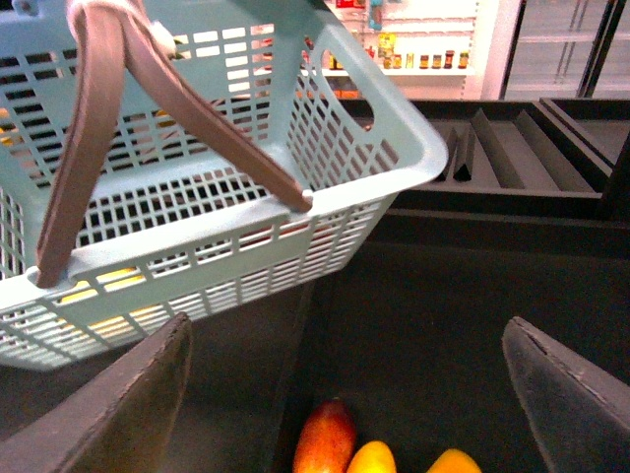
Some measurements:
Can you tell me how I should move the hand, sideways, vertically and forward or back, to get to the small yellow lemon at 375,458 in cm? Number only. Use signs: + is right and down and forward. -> [+5.5, +33.5, +16.6]
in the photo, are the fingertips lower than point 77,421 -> no
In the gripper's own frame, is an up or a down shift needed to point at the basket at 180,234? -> down
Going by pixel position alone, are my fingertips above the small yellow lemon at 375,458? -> yes
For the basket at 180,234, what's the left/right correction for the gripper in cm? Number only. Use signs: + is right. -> -8.3
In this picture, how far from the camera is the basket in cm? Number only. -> 21.6
